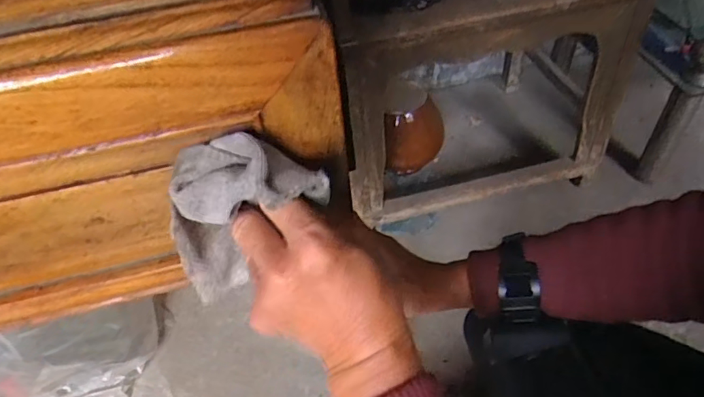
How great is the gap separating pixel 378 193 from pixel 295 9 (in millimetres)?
794

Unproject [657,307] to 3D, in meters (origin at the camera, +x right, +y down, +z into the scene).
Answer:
(0.251, 0.089, 0.409)

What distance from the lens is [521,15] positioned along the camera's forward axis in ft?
2.682

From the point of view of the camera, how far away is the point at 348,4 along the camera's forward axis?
79.6cm

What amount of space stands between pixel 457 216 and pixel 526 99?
0.462 meters

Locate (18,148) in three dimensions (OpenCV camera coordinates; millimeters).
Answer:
(-189, -29, 285)

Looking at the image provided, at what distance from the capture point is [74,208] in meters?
0.335

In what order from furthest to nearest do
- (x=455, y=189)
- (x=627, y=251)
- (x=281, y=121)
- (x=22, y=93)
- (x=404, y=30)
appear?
(x=455, y=189), (x=404, y=30), (x=627, y=251), (x=281, y=121), (x=22, y=93)

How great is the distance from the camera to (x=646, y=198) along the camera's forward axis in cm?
122.2

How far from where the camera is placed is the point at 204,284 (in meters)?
0.375

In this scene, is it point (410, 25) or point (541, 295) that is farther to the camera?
point (410, 25)

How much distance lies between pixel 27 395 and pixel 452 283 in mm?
801

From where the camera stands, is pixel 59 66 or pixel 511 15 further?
pixel 511 15

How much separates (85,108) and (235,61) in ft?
0.286

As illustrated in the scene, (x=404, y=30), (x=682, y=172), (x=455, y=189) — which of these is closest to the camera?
(x=404, y=30)

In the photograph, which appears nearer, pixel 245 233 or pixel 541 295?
pixel 245 233

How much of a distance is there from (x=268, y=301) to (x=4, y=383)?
77.8 centimetres

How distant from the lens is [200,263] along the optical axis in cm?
36.4

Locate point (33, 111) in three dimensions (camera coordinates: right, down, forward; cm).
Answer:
(-17.2, -4.7, 27.1)

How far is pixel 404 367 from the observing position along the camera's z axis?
0.959 feet

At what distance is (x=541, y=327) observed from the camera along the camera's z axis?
0.436 meters

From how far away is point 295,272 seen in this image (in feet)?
0.909

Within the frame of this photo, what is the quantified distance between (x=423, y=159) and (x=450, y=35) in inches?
19.89
